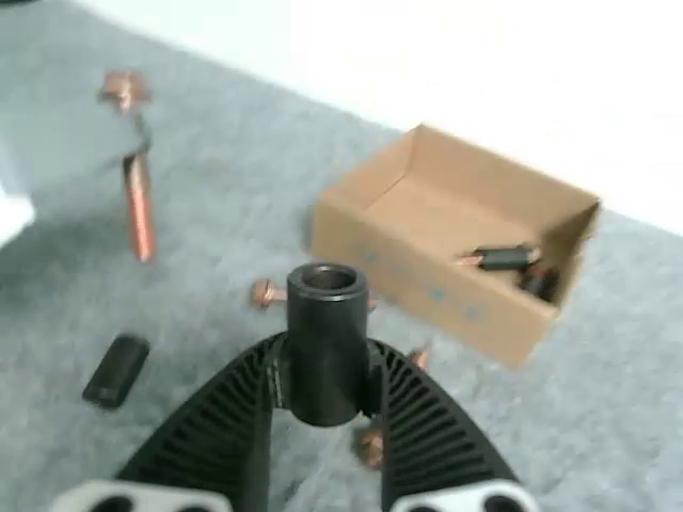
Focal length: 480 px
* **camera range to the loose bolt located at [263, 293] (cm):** 28
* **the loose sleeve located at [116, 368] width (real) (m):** 0.02
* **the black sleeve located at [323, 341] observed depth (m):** 0.11
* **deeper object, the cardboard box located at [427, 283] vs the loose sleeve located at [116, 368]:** cardboard box
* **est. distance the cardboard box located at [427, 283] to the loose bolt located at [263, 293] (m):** 0.10
